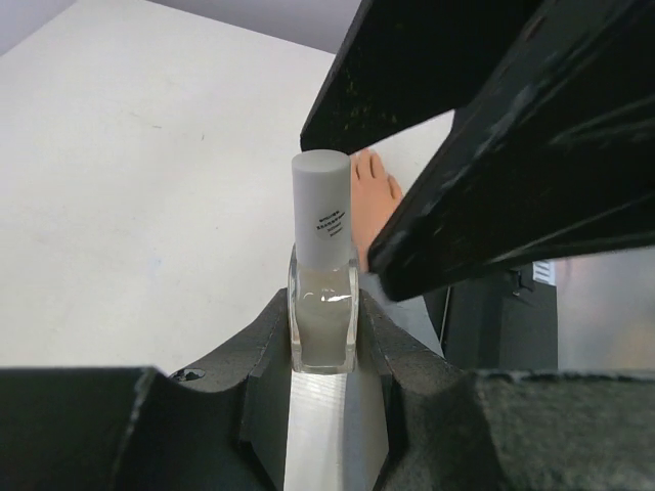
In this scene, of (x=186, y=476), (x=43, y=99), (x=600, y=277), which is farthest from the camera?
(x=43, y=99)

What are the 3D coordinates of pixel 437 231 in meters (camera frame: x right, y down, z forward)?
(0.019, -0.004, 0.072)

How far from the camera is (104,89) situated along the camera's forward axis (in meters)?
0.595

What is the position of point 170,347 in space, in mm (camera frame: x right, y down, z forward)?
(-164, 98, 410)

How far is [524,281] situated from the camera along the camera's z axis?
0.498m

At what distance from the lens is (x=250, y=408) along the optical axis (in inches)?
2.43

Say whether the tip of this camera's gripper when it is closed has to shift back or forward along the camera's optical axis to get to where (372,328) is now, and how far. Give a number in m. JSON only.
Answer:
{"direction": "back", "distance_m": 0.044}

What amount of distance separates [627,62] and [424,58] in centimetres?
6.3

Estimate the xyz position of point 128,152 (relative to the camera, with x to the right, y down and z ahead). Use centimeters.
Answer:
(-27.1, -13.3, 53.7)

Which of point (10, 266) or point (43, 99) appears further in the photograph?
point (43, 99)

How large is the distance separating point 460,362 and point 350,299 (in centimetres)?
36.3

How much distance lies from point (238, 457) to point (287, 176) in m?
0.508

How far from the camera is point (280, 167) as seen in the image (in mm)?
556

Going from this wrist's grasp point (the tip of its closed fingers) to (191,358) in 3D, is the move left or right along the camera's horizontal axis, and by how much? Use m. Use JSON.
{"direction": "left", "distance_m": 0.139}

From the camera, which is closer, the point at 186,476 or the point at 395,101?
the point at 186,476

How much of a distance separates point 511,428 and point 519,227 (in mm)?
52

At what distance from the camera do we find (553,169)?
68 millimetres

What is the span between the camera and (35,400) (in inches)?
1.28

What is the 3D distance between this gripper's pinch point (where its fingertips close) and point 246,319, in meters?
0.305

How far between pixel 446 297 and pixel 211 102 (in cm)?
44.4

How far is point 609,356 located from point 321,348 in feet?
1.584

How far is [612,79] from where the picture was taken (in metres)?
0.060

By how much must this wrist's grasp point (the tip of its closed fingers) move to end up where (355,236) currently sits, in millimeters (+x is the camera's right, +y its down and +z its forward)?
(32, -35, 329)

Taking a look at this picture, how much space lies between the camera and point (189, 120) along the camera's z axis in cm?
58.2

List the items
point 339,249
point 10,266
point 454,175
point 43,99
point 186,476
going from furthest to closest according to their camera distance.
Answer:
point 43,99 → point 10,266 → point 339,249 → point 454,175 → point 186,476

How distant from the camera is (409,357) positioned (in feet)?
0.284

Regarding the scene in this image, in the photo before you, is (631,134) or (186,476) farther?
(631,134)
